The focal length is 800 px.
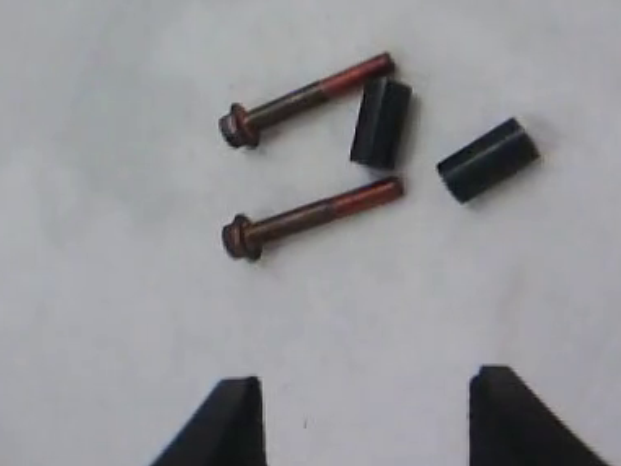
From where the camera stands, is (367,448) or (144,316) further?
(144,316)

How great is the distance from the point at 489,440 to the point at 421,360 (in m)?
0.197

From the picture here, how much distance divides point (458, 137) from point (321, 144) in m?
0.055

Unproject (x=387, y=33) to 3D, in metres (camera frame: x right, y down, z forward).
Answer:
(0.030, -0.079, 0.311)

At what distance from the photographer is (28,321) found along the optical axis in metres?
0.370

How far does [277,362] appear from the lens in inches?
12.69

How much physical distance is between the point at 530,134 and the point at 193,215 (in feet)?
0.468

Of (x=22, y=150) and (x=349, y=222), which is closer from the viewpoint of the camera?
(x=349, y=222)

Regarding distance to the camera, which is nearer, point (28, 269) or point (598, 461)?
point (598, 461)

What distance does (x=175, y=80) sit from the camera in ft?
1.141

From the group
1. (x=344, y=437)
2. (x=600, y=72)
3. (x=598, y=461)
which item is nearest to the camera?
(x=598, y=461)

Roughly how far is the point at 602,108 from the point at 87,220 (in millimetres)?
221

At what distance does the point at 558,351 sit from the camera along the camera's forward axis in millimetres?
282

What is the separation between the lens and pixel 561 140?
284 mm

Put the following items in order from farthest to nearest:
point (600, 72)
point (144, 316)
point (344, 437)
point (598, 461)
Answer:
point (144, 316), point (344, 437), point (600, 72), point (598, 461)

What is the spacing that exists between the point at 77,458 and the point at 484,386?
28.4 centimetres

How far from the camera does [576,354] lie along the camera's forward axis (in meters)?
0.279

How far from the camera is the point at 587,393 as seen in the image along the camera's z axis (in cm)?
27.7

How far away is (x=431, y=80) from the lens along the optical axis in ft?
0.995

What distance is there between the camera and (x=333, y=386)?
313mm

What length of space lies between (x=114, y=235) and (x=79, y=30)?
0.317 feet

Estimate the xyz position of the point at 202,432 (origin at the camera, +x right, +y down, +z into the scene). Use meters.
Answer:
(-0.013, 0.024, 0.101)

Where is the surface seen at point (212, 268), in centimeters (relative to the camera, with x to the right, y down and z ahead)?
(-4.0, 1.4, 33.6)
